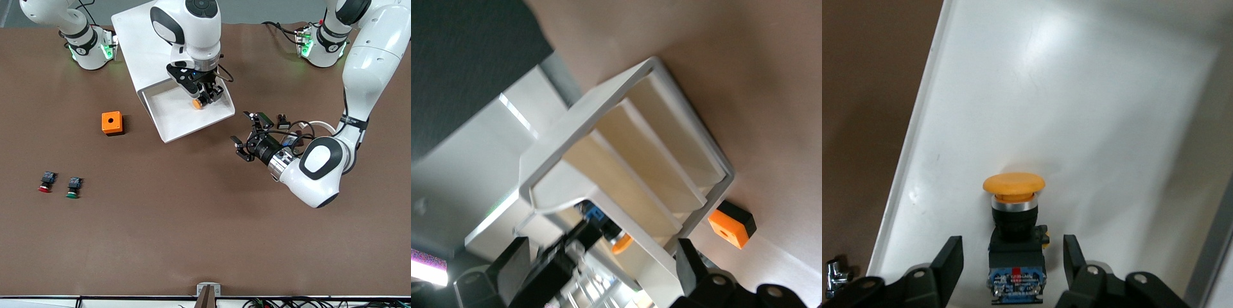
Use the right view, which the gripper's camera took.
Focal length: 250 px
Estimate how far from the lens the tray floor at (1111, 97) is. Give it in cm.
Relative to the camera, the tray floor at (1111, 97) sits at a depth of 17.6 cm.
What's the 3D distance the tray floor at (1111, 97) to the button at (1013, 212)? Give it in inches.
A straight line from the tray floor at (1111, 97) to the button at (1013, 212) would be 4.1 in long.
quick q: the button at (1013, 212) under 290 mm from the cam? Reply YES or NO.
YES
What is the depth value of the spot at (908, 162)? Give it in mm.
The distance between the lens and the spot at (908, 162) is 184 mm.
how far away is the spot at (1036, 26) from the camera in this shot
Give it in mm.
The z-distance from the camera to the spot at (1036, 26) is 172 mm.
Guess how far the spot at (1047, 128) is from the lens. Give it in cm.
Seen from the camera, the spot at (1047, 128) lies at a depth of 17.9 cm.
